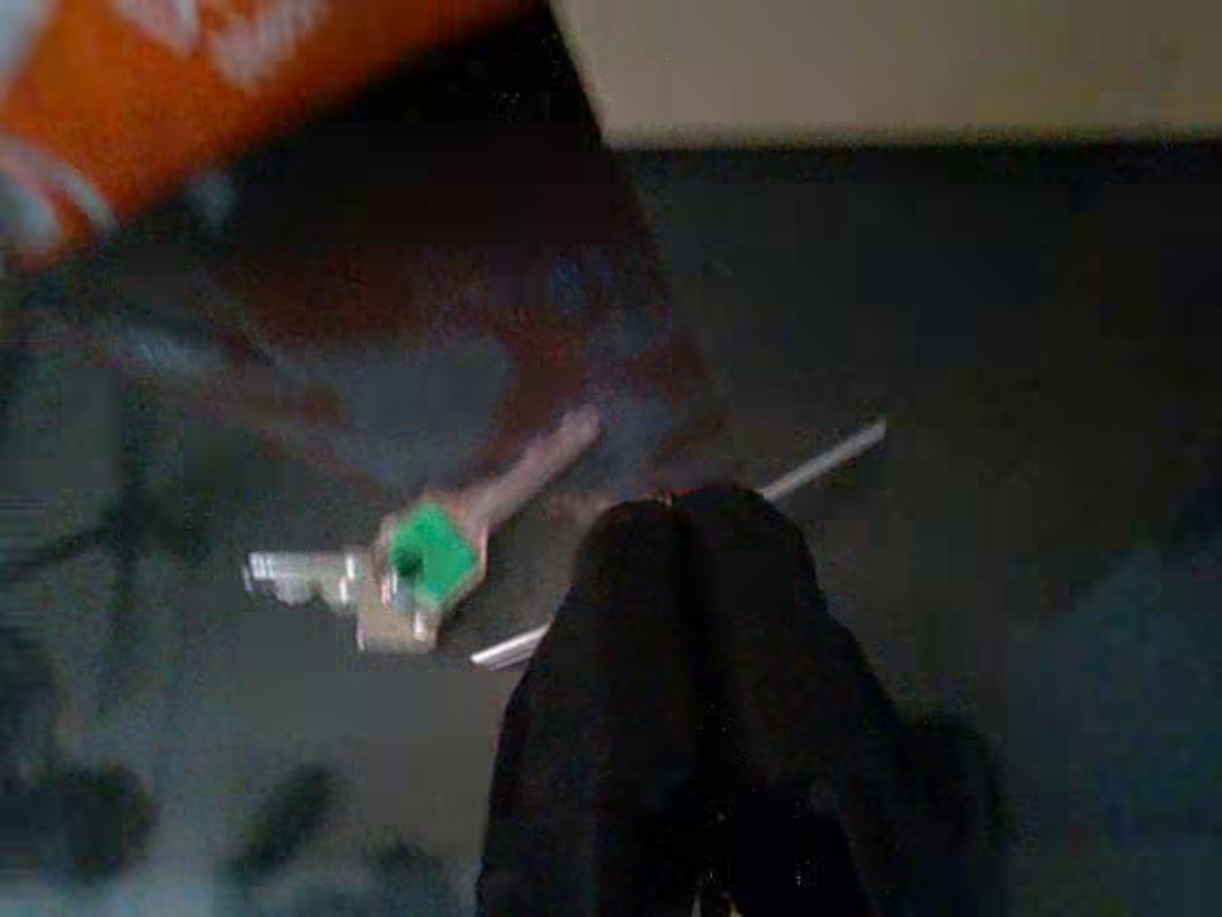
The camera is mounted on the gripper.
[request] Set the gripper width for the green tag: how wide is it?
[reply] 1.4 cm.
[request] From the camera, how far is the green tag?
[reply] 14.3 cm.
